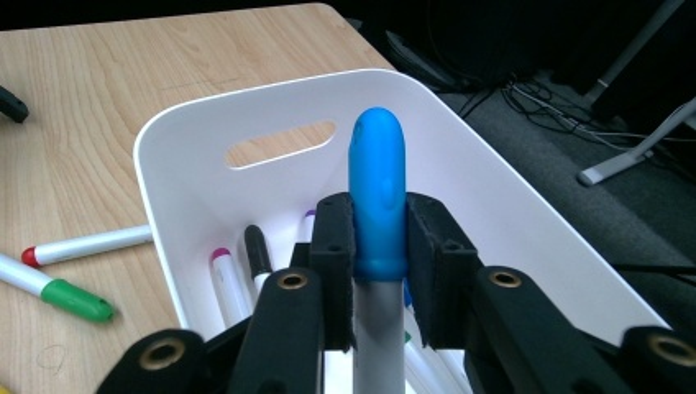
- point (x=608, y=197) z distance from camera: 5 feet
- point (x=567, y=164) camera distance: 5 feet
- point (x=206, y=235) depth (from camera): 1 foot
